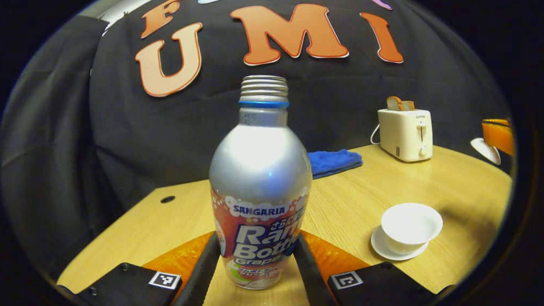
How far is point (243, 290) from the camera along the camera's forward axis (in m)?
0.126

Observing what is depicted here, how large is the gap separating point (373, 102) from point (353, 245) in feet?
1.851

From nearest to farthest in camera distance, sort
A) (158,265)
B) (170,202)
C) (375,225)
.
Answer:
(158,265)
(375,225)
(170,202)

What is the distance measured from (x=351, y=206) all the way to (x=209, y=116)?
45.7 cm

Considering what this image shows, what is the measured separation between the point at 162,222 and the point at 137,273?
32.3cm

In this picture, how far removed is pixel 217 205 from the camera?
3.36 inches

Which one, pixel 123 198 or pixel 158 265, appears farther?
pixel 123 198

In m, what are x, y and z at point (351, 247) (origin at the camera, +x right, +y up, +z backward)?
(0.104, -0.130, -0.167)

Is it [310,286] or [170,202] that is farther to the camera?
[170,202]

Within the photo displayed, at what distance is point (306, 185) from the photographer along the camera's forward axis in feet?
0.284

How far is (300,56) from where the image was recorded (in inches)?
17.66

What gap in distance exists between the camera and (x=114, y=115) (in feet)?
1.406

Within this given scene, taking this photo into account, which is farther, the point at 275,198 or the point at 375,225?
the point at 375,225

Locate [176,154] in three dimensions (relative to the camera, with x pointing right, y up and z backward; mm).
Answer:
(-314, -1, -512)

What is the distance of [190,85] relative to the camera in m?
0.447

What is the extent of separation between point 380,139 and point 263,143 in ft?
2.012

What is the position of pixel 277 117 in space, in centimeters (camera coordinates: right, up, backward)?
(0.3, 2.0, -8.5)

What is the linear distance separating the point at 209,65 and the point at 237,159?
0.500 meters

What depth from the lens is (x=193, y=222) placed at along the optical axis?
0.957ft

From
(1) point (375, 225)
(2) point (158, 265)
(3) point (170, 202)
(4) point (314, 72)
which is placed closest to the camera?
(2) point (158, 265)

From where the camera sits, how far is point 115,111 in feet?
1.401

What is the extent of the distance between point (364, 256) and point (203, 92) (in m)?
0.561

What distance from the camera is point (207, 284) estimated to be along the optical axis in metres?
0.070
